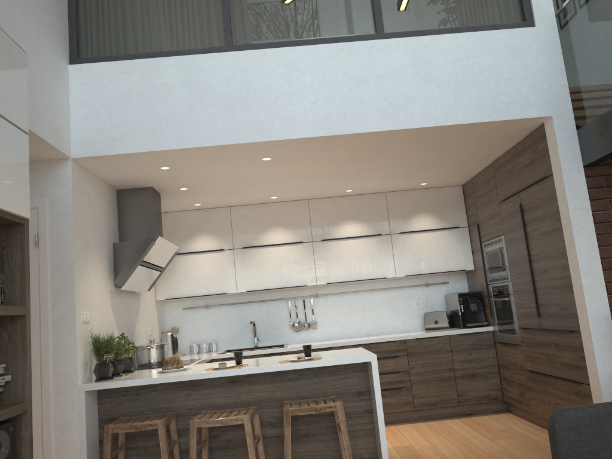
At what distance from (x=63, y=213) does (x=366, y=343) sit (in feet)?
10.2

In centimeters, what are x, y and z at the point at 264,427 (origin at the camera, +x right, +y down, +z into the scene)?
(-29, 137, 367)

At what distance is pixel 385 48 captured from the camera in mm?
3897

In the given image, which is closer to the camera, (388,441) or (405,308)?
(388,441)

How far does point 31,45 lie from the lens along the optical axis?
10.7 feet

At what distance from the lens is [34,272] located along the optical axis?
11.8 feet

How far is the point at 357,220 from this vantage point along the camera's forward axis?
5808 mm

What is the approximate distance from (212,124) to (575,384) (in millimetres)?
3240

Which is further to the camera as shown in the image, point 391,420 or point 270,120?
point 391,420

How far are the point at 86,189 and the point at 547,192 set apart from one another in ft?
11.4

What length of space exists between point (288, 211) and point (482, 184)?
203cm

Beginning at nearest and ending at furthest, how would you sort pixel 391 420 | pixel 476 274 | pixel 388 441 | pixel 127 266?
pixel 127 266, pixel 388 441, pixel 391 420, pixel 476 274

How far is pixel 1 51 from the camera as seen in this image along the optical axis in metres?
2.21

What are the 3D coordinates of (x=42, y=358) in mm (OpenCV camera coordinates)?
(-1738, 852, 3491)

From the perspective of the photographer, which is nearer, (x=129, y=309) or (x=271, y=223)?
(x=129, y=309)

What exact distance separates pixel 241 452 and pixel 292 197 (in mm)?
2779

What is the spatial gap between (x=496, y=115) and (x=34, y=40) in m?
3.14

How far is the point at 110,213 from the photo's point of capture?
445 cm

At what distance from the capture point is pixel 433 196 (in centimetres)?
587

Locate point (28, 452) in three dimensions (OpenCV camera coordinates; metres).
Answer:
(-1.13, 0.91, 2.16)

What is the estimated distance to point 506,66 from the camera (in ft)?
12.8

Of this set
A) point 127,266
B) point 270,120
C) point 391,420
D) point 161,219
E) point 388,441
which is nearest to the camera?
point 270,120

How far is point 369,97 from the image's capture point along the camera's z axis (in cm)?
384
